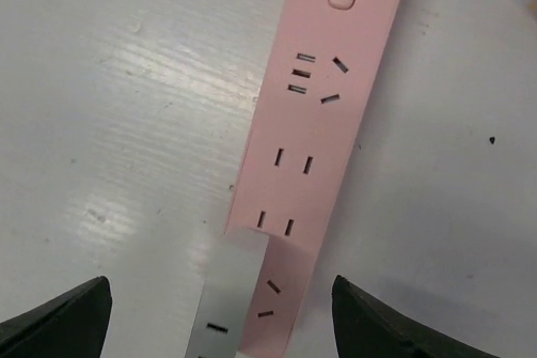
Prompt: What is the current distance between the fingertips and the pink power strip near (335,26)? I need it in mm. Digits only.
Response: 116

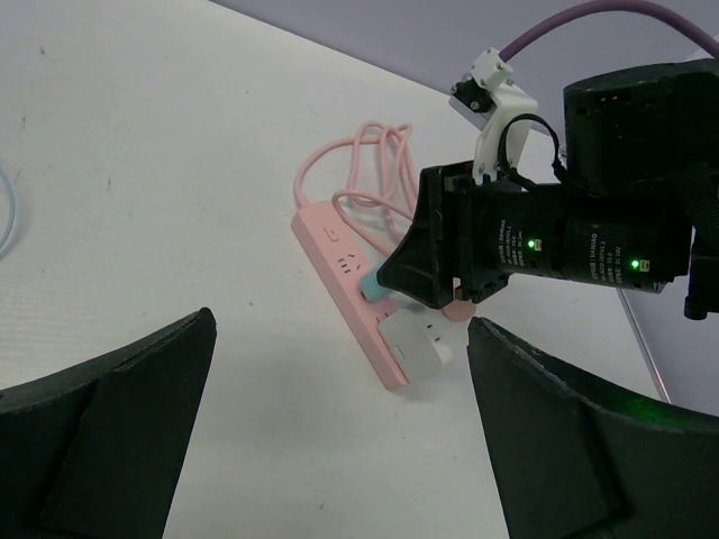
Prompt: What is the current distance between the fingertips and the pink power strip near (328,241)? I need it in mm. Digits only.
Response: 294

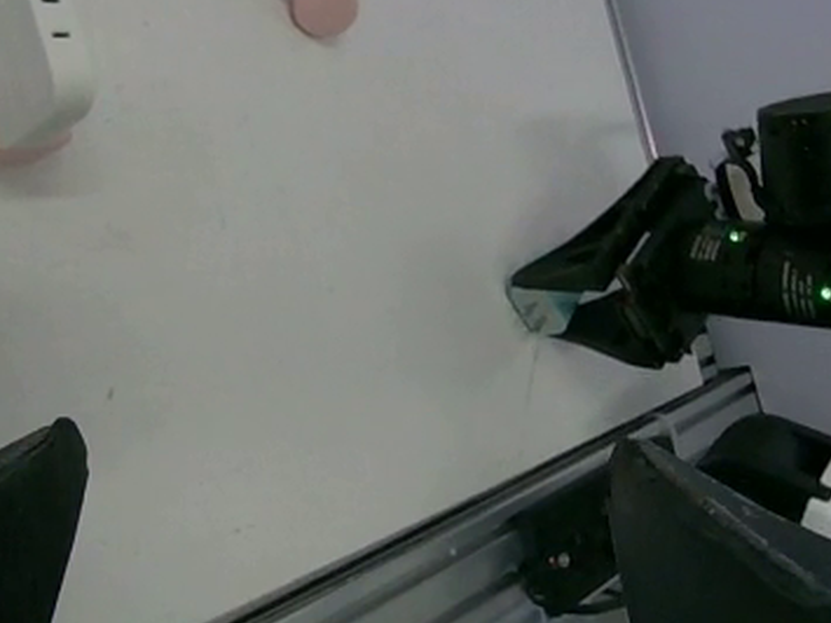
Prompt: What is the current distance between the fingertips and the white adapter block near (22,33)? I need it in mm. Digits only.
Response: 245

